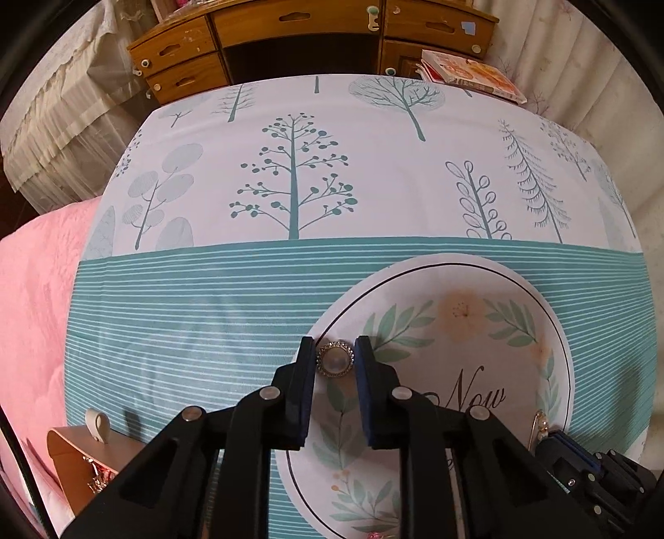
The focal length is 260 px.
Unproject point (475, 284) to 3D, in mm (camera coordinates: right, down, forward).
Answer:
(86, 2, 135)

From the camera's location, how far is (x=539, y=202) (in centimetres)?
15.2

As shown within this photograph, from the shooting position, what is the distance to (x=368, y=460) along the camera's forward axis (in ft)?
0.359

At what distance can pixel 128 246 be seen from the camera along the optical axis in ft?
0.508

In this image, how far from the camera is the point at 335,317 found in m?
0.133

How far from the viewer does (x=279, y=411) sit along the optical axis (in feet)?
0.241

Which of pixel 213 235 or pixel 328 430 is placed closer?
pixel 328 430

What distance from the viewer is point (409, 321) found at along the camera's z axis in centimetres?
13.1

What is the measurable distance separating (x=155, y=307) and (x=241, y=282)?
0.217 feet

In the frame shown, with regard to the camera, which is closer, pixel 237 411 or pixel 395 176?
pixel 237 411

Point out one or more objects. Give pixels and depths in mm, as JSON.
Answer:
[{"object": "pearl brooch", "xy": [335, 360], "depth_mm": 127}]

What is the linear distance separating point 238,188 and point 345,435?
169 millimetres

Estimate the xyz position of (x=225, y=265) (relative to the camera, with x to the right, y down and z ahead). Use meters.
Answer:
(-0.063, -0.010, 0.145)

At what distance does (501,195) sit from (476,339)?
112 mm

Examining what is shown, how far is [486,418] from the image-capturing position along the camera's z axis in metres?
0.060

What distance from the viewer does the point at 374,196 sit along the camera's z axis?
0.507 ft

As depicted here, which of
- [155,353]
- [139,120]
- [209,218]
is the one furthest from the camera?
[139,120]

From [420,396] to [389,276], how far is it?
0.249ft
